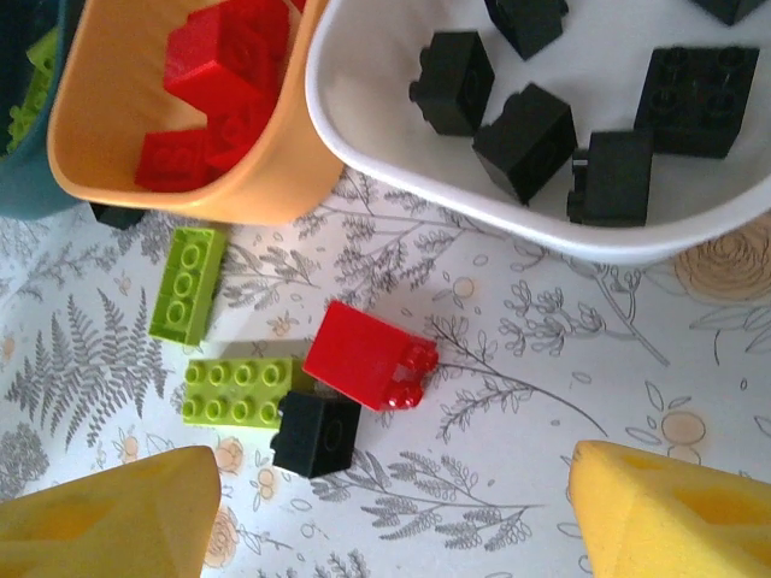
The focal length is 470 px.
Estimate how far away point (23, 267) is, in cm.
35.1
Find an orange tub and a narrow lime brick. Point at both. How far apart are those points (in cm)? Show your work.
Orange tub: pixel (113, 101), depth: about 26.8 cm
Narrow lime brick: pixel (186, 295), depth: about 25.5 cm
Difference in the image plane: about 12.2 cm
Depth difference = 26.8 - 25.5 = 1.3 cm
Straight-line distance = sqrt(difference in the image plane^2 + depth difference^2) = sqrt(12.2^2 + 1.3^2) = 12.3 cm
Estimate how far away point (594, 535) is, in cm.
8.5
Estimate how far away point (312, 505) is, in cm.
21.1
